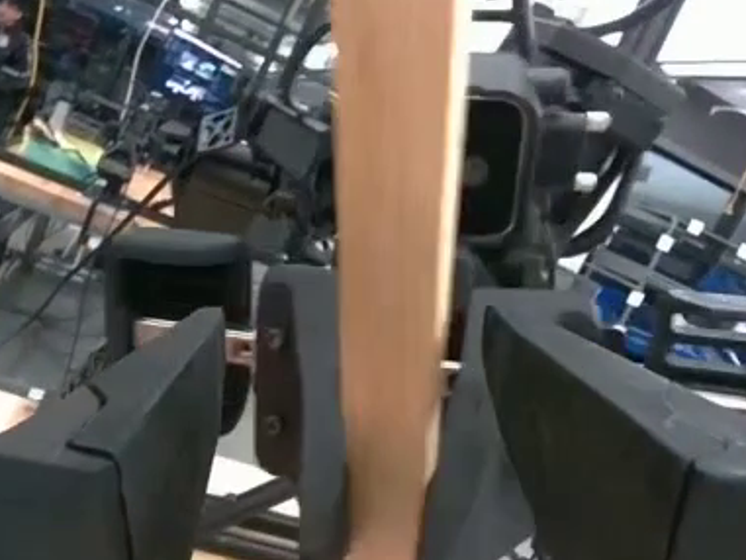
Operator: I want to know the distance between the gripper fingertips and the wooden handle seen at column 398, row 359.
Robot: 1.0 centimeters
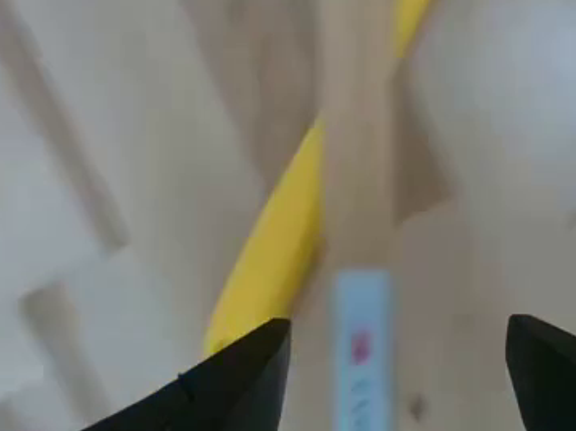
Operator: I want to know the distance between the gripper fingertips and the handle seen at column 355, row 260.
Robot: 2.7 centimeters
